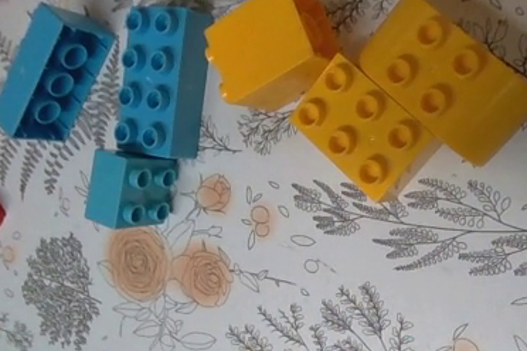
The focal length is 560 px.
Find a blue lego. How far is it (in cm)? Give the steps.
Location: (65, 45)
Endpoints: (25, 137), (79, 14)
Span in the image = √((79 − 25)² + (137 − 14)²) = 134 px
Physical span ≈ 6.6 cm
Depth = focal length × physical span / span in the image = 560 × 6.6 / 134 = 27.6 cm
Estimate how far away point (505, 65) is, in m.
0.177
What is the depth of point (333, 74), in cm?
20.0
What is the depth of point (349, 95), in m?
0.199
